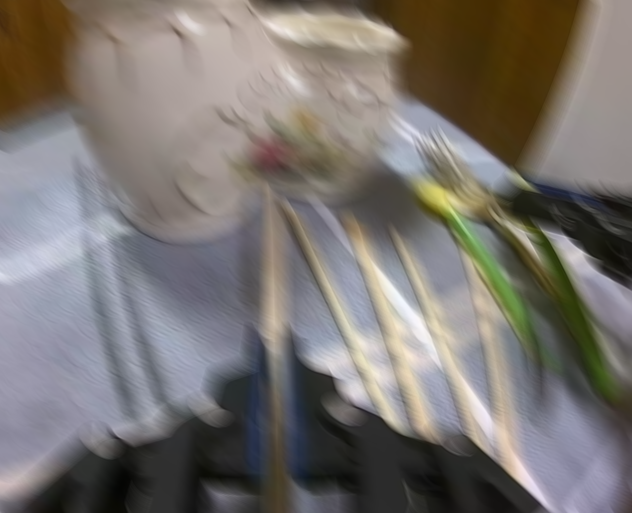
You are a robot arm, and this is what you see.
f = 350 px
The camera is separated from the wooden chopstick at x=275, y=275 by 156 millimetres.
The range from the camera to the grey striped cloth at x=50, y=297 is 134 millimetres.
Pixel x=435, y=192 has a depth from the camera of 207 millimetres.
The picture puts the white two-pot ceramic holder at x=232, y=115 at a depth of 125 millimetres.
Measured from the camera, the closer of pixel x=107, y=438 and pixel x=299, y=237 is pixel x=107, y=438.
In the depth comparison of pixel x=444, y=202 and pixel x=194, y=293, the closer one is pixel x=194, y=293.
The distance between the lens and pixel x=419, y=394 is 133 millimetres.
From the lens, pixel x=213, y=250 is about 169 millimetres away.
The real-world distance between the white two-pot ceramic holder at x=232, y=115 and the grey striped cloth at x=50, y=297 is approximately 125 millimetres.
